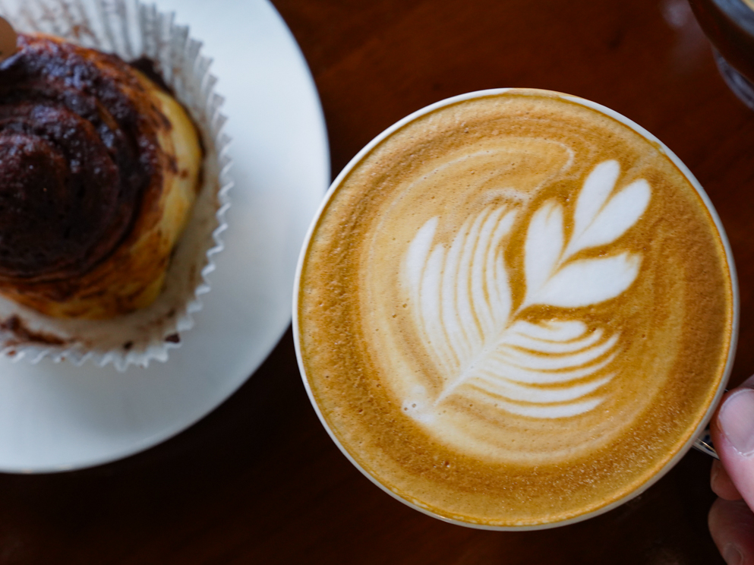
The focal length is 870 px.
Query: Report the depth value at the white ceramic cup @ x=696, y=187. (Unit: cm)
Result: 19.1 cm
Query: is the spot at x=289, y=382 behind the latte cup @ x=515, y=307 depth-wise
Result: Yes
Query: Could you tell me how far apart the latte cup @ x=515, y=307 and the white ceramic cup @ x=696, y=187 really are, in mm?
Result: 48 mm
